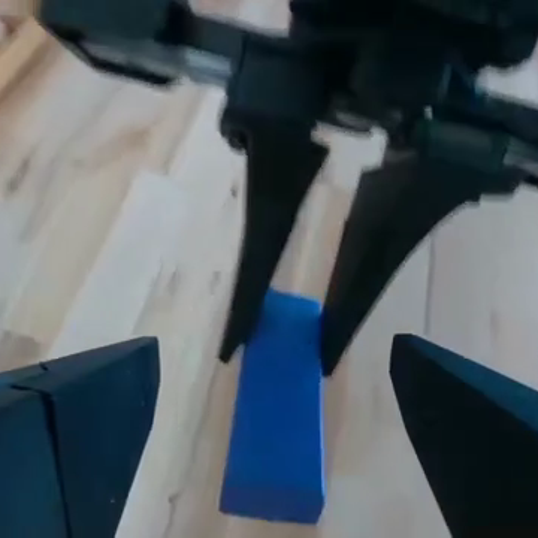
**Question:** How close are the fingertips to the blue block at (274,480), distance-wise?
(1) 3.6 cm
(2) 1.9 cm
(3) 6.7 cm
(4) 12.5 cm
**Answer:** 1

